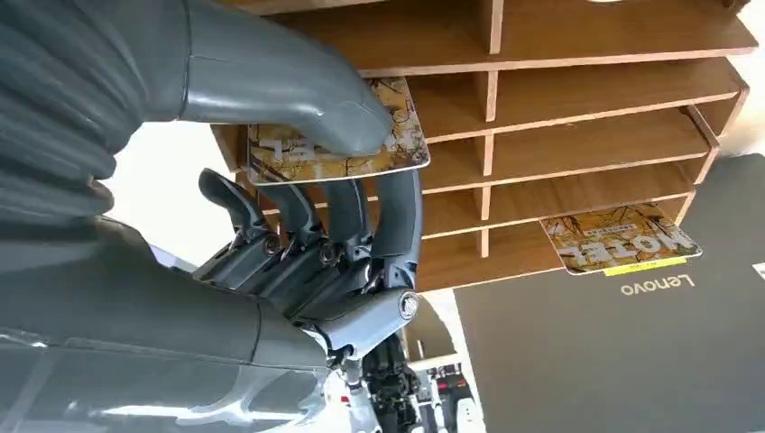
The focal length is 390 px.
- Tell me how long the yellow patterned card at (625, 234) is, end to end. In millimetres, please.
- 54mm
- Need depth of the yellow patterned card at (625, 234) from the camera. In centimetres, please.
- 17.8cm
